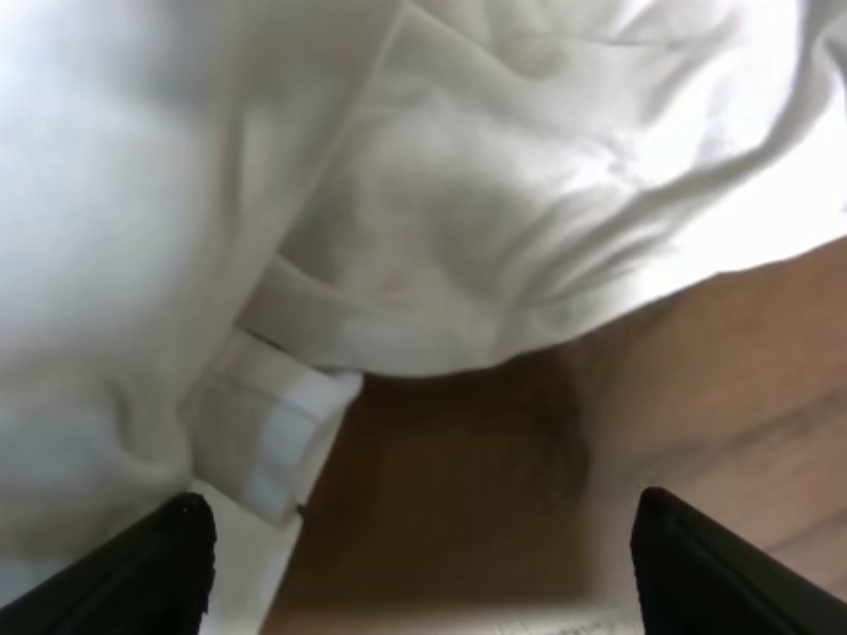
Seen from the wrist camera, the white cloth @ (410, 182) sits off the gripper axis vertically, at 4.7cm up.
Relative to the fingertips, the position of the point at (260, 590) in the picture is lower.
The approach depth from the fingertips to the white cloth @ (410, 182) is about 4.2cm.
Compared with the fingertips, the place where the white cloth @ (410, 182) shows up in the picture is higher.
